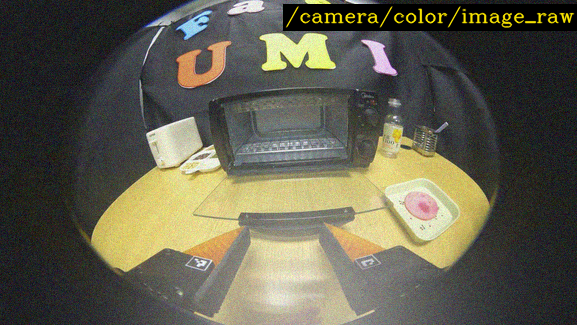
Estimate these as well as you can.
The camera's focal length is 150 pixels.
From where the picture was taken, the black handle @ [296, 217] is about 148 millimetres away.
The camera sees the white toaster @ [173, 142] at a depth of 363 millimetres.
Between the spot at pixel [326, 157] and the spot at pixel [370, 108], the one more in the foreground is the spot at pixel [370, 108].
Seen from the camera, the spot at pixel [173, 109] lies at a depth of 515 millimetres.
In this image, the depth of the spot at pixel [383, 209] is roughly 185 millimetres.
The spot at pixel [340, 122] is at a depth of 300 millimetres.
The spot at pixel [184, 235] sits 153 millimetres from the camera.
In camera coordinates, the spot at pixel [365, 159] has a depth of 287 millimetres.
